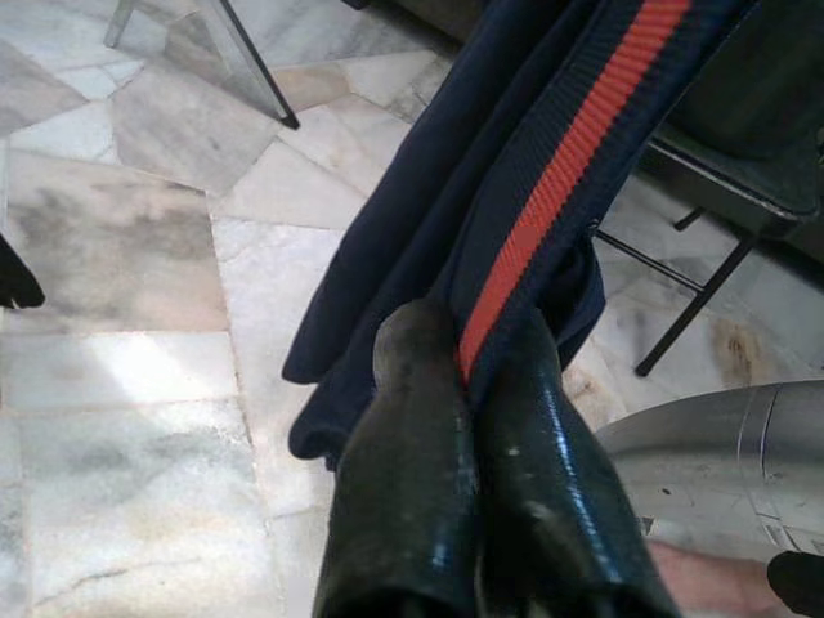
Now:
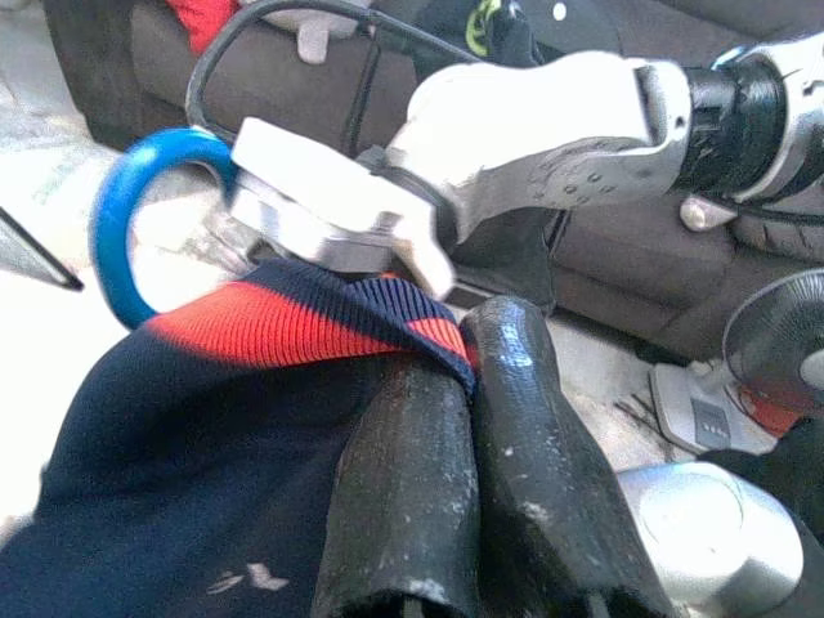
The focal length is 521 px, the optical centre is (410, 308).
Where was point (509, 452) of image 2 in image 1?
on the gripper
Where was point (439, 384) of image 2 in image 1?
on the gripper
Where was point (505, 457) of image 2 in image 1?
on the gripper
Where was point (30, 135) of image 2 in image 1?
out of view
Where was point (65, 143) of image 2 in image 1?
out of view
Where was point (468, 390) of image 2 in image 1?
on the gripper
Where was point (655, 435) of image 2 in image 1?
out of view
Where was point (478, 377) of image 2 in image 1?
on the gripper
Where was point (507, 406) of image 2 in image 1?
on the gripper
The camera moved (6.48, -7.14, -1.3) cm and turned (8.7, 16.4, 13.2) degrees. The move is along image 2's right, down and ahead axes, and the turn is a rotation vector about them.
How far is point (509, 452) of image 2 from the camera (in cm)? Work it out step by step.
Match in image 1: it moves with the camera, so can't triangulate
Depth by eye: about 6.0 cm
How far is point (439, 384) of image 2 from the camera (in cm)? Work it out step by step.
Match in image 1: it moves with the camera, so can't triangulate
Depth by eye: about 6.9 cm
